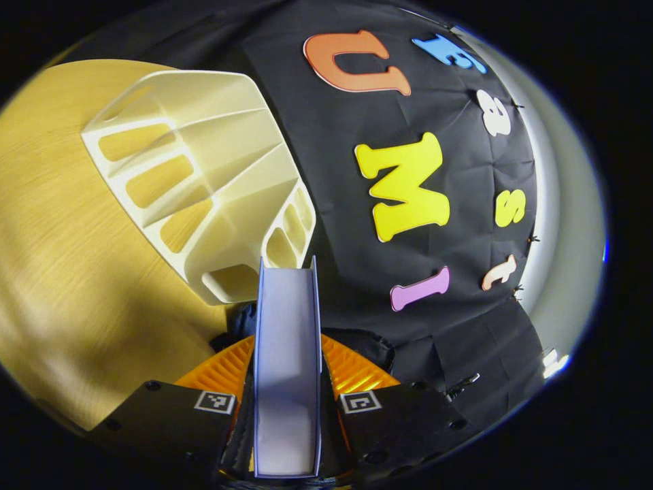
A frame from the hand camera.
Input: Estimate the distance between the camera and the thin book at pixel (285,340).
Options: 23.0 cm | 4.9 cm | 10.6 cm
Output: 10.6 cm
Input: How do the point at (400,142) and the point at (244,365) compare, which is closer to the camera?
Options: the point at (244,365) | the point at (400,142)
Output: the point at (244,365)
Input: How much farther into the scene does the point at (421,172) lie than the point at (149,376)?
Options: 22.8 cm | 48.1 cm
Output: 48.1 cm
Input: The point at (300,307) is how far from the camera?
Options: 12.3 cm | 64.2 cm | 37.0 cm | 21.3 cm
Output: 12.3 cm
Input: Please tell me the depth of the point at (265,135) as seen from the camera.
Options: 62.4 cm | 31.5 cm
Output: 31.5 cm
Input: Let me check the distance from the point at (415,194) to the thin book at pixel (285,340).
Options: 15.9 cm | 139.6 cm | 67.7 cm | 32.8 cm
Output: 67.7 cm
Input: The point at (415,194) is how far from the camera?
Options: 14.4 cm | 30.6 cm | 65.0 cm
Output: 65.0 cm
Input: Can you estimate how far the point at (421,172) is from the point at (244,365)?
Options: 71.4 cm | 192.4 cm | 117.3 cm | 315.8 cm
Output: 71.4 cm
